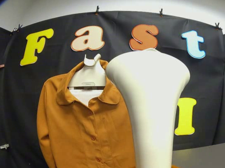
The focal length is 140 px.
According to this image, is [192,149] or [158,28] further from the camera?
[158,28]

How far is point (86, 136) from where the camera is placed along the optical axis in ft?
1.448

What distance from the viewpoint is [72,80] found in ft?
1.628

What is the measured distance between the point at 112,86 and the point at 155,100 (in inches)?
13.68

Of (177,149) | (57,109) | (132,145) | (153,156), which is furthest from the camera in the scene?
(177,149)

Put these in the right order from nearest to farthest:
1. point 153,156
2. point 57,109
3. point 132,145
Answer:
point 153,156, point 132,145, point 57,109

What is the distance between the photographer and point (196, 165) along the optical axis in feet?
1.109

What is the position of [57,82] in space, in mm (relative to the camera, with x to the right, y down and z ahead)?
(-211, -15, 495)

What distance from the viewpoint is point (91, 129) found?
0.443m

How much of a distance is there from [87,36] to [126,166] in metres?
0.924

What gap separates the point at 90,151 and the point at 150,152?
412mm

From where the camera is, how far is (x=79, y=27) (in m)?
0.938

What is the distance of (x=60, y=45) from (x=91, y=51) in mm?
261

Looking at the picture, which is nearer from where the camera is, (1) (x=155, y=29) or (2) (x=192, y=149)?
(2) (x=192, y=149)

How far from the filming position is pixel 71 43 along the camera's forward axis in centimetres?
92.1

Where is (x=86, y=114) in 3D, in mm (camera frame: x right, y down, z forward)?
(-90, 112, 450)

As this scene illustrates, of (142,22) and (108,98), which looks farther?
(142,22)

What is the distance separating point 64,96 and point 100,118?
148 mm

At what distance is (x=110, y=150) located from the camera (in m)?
0.422

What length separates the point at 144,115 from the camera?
106mm

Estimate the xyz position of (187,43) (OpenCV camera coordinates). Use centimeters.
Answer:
(52.3, -38.3, 88.1)

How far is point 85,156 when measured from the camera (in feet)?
1.407

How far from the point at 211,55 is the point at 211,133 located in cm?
76.4
